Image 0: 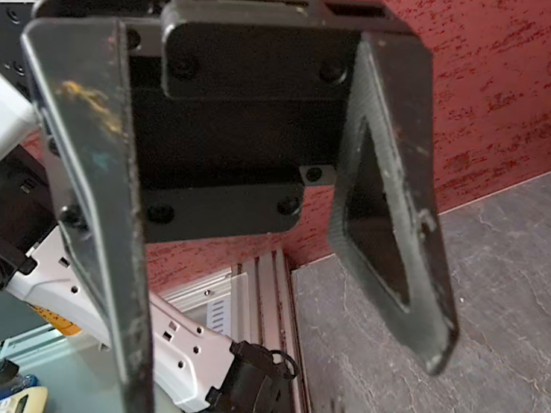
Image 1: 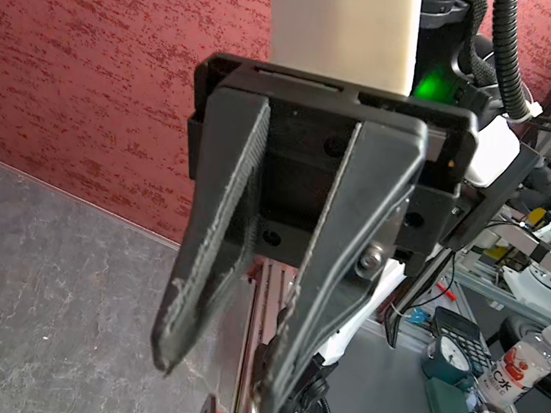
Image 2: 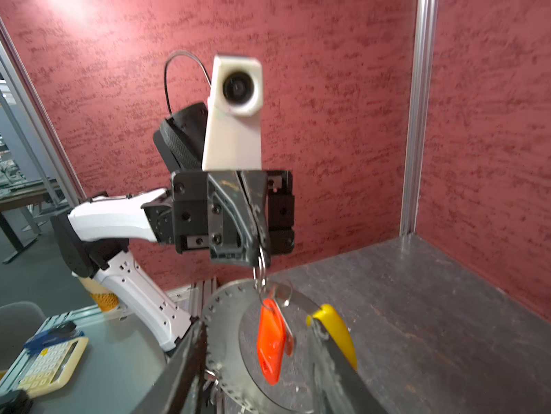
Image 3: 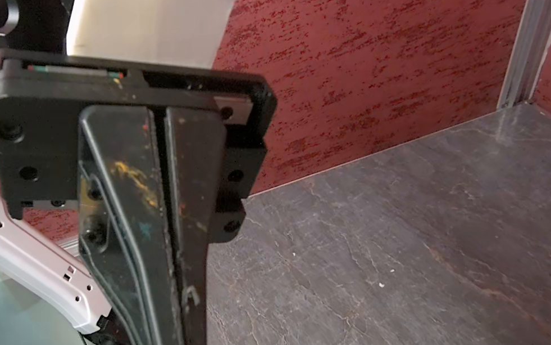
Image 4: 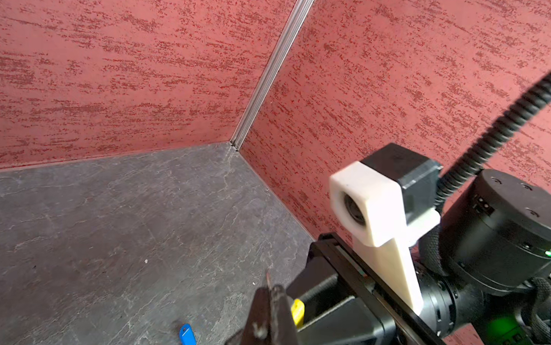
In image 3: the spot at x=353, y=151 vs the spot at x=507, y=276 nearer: the spot at x=507, y=276
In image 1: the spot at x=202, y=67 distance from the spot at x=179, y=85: 61 centimeters
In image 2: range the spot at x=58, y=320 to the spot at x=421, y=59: 135 centimeters
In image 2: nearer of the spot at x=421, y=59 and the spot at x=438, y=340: the spot at x=438, y=340
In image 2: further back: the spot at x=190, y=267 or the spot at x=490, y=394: the spot at x=190, y=267
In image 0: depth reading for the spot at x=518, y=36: 65 centimeters
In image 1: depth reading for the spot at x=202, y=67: 16 centimeters
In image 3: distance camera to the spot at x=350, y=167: 77 centimeters
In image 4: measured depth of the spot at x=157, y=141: 74 centimeters
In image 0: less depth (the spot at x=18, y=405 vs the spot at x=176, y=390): the spot at x=176, y=390
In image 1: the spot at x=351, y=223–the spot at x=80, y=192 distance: 84 centimeters
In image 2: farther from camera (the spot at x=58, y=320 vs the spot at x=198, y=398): the spot at x=58, y=320
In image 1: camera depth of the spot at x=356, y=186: 12 centimeters
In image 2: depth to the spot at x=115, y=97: 54 centimeters
